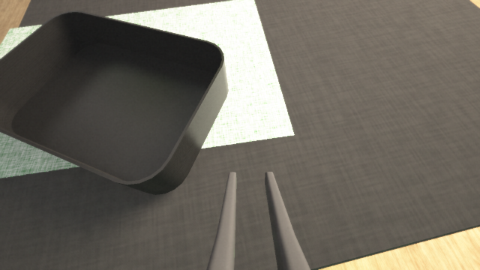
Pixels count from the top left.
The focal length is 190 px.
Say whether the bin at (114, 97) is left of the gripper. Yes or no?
Yes
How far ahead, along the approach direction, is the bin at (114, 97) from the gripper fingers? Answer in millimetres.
143 mm
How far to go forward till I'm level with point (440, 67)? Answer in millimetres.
169 mm
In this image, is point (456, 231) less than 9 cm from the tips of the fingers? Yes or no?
No
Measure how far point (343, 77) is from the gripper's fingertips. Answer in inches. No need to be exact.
8 in
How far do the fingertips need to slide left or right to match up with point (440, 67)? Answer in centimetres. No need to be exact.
Right 26 cm
